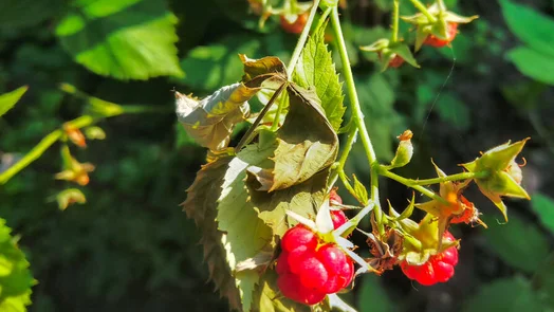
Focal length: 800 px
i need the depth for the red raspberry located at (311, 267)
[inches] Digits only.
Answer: 6.9
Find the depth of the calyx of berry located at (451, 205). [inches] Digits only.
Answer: 7.5
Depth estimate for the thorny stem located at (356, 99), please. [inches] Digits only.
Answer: 8.1
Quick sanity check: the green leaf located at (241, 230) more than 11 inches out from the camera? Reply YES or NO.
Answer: NO
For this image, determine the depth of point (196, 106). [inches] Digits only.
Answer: 7.8
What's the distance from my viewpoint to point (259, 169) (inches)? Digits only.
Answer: 7.4
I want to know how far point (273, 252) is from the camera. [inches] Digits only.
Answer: 7.3
